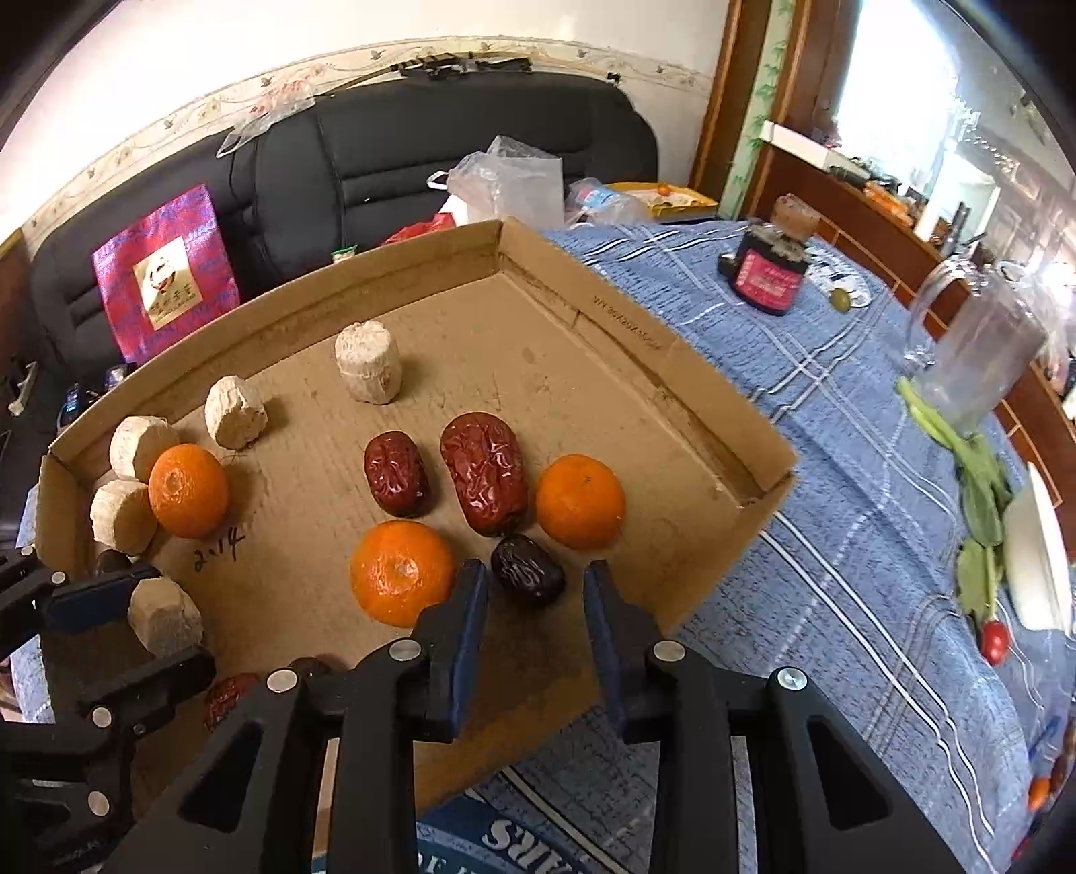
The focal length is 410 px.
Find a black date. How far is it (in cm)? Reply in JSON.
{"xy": [526, 571], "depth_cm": 12.7}
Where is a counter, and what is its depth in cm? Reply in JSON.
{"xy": [840, 470], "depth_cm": 16.3}
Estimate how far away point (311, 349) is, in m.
0.187
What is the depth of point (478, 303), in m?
0.216
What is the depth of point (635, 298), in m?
0.238
